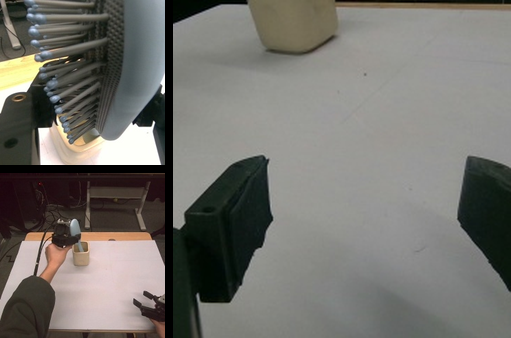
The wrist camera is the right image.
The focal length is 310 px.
The cup at pixel (293, 24) and the spot at (332, 162): which is further from the camera?
The cup at pixel (293, 24) is the more distant one.

For this photo, is the spot at (351, 102) or the spot at (279, 85) closer to the camera?
The spot at (351, 102) is closer to the camera.

In this picture, how far from the camera is the spot at (330, 164)?
I'd estimate 19.8 centimetres.

Distance of the spot at (182, 64) from the lens?
Maybe 39.2 centimetres.

Is it the spot at (348, 221) or the spot at (218, 211) that's closer to the camera?
The spot at (218, 211) is closer to the camera.

How far is the cup at pixel (293, 24) from the spot at (351, 102)?
Straight line: 13.6 centimetres.

